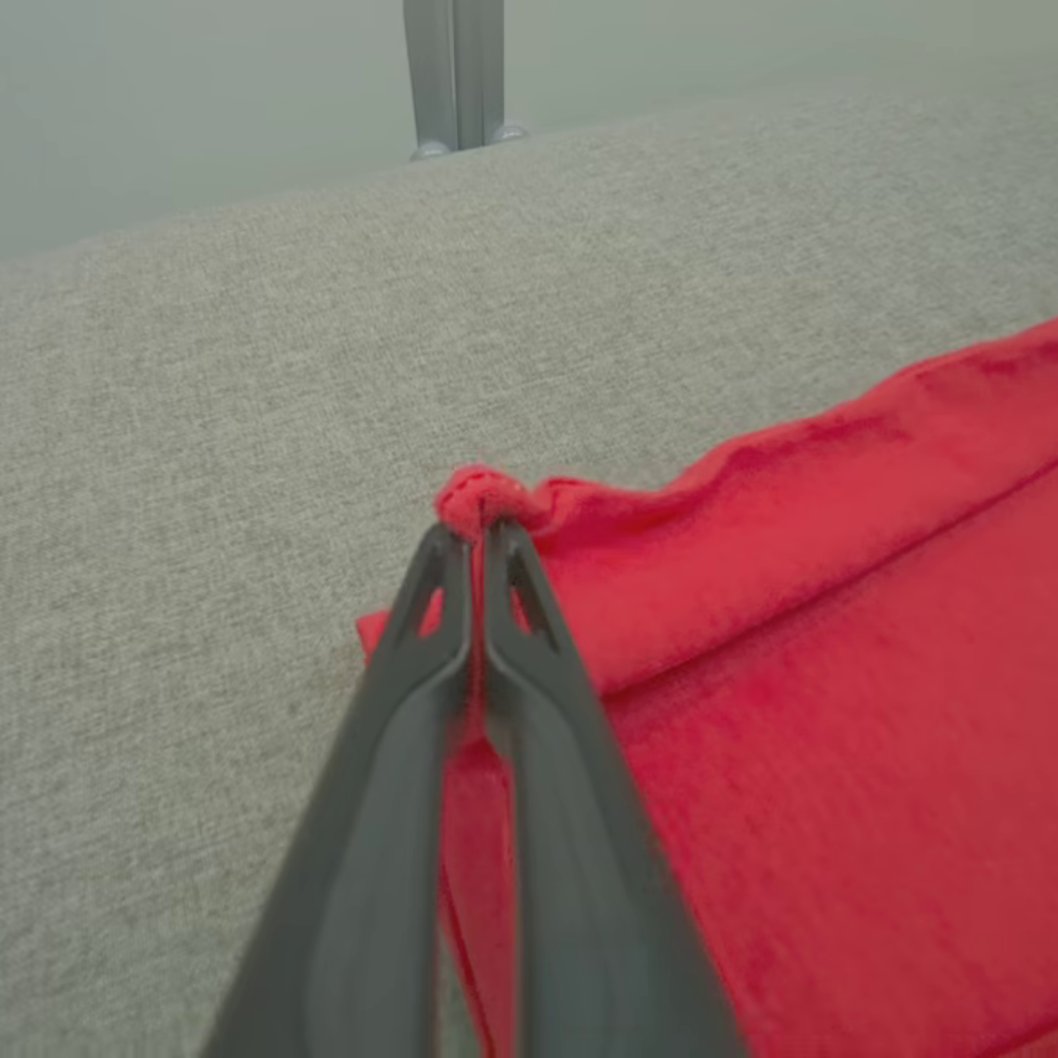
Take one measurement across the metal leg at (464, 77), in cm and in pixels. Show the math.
True span ~ 7.3 cm
Edge pixels: (410, 78), (502, 77)
Span in the image = sqrt((502 - 410)**2 + (78 - 77)**2) = 92 px
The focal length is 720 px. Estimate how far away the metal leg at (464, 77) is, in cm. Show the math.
Depth = focal length * true span / span in the image = 720 * 7.3 / 92 = 57.1 cm
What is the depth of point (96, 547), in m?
0.16
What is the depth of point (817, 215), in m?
0.22
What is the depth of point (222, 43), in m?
0.47
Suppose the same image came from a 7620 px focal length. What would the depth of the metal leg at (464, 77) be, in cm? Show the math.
Depth = focal length * true span / span in the image = 7620 * 7.3 / 92 = 604.6 cm
